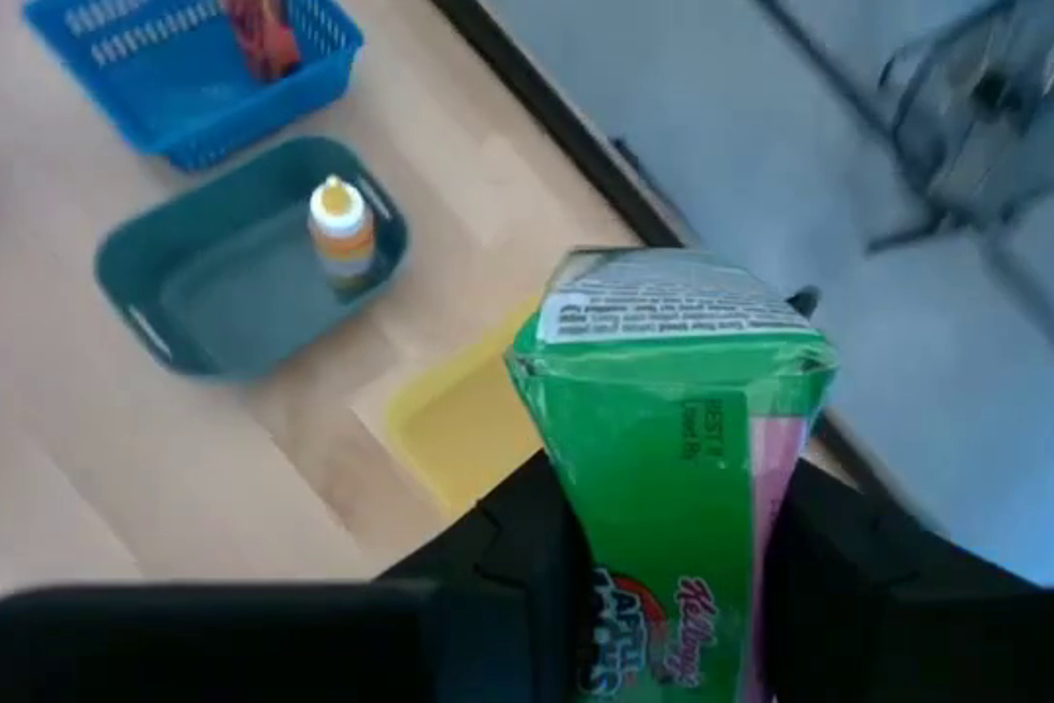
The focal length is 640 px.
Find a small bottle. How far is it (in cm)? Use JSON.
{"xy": [340, 223], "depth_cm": 33.8}
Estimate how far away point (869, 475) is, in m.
0.495
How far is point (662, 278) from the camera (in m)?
0.105
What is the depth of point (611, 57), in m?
1.514
